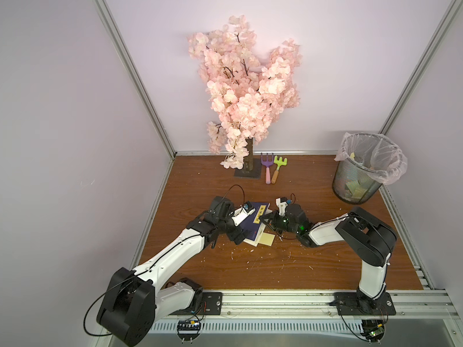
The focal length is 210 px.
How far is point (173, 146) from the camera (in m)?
1.259
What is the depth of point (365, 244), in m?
0.495
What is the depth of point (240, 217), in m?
0.754
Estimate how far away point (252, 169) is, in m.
1.147
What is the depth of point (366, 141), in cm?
95.0
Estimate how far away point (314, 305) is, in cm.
76.2
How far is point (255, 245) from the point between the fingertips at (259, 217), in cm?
11.8
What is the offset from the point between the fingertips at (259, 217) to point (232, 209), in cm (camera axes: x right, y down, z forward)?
-10.4, -5.6, -12.0
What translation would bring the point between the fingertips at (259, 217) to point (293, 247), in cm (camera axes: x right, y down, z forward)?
14.2, 12.1, -2.8
